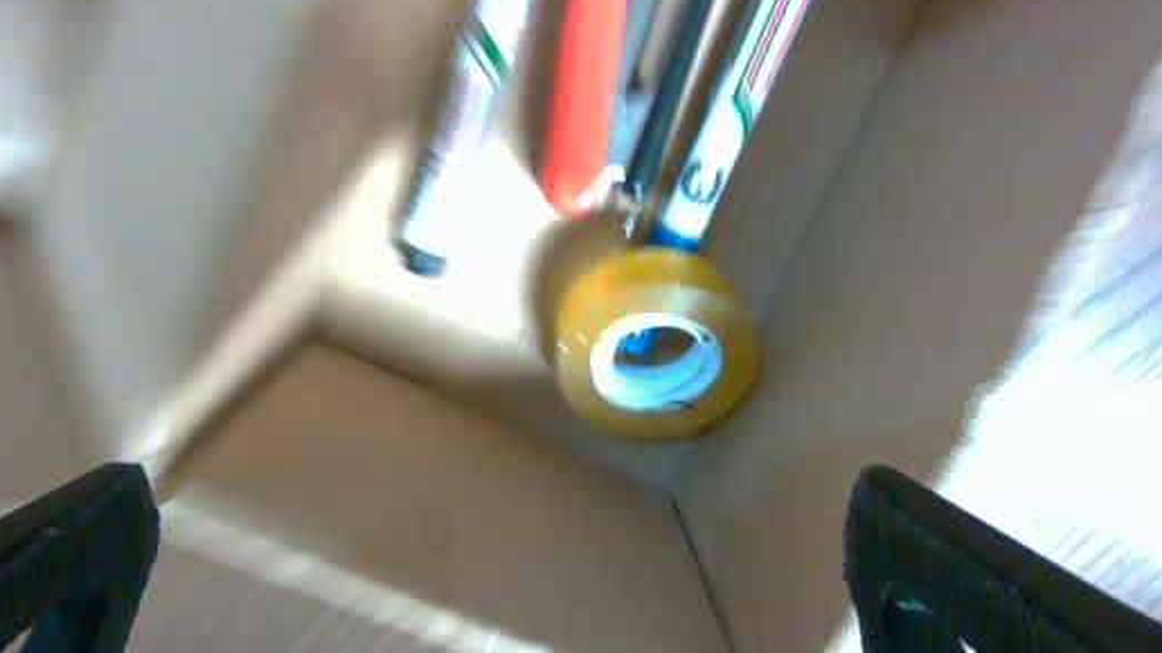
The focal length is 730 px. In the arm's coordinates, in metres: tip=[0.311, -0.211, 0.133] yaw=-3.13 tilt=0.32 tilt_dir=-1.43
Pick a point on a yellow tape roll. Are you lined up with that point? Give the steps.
Yellow tape roll: at (654, 289)
Where the gripper would land: (503, 293)
Offset right in the image ≈ 0.042 m
Offset up in the image ≈ 0.009 m
Image right, in the arm's axes = (cos(yaw), sin(yaw)) = (cos(-3.13), sin(-3.13)) = (-1.000, -0.012)
Image up, in the arm's axes = (-sin(yaw), cos(yaw)) = (0.012, -1.000)
Move = offset right * image right + offset up * image up = 0.042 * (-1.000, -0.012) + 0.009 * (0.012, -1.000) = (-0.042, -0.010) m
Target = tip + move = (0.311, -0.211) + (-0.042, -0.010) = (0.269, -0.221) m
Distance to move = sqrt((-0.042)^2 + (-0.010)^2) = 0.043 m
Lined up (within 0.02 m)? 0.043 >= 0.02, so no
